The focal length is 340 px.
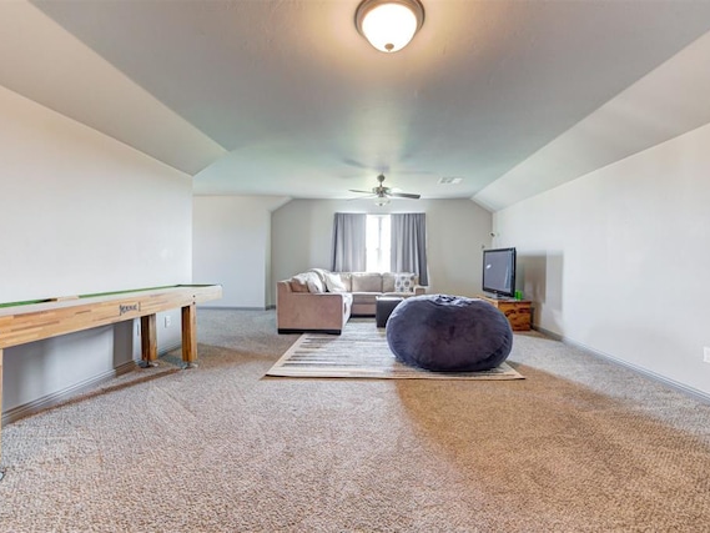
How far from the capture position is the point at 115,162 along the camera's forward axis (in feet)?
10.3

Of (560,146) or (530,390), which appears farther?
(560,146)

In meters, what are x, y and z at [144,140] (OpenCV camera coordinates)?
(-2.03, -1.21, 3.25)

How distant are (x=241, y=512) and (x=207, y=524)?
5.3 inches

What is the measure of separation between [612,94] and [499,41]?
1.30 metres

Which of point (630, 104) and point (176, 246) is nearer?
point (630, 104)

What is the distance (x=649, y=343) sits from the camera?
3161mm

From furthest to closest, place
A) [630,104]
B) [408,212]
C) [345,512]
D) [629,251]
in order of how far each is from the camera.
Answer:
[408,212] → [629,251] → [630,104] → [345,512]

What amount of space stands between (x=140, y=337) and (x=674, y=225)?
5.15 metres

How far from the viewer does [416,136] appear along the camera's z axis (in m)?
3.64

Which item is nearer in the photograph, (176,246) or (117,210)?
(117,210)

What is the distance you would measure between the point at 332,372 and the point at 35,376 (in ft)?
7.45

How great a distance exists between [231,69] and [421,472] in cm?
278

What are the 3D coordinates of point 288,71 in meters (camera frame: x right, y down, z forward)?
(-0.47, -1.37, 2.38)

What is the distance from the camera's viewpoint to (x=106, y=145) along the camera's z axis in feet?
9.92

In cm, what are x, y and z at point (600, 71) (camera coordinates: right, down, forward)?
(170, -135, 233)

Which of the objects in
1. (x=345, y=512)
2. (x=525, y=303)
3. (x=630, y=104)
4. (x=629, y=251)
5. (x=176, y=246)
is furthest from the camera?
(x=525, y=303)

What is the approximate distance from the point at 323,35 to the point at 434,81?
935mm

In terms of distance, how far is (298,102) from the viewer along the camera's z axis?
286 cm

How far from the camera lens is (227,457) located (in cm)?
188

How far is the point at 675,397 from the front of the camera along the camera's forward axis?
8.95 feet

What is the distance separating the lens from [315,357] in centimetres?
379

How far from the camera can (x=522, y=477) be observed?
5.57 ft
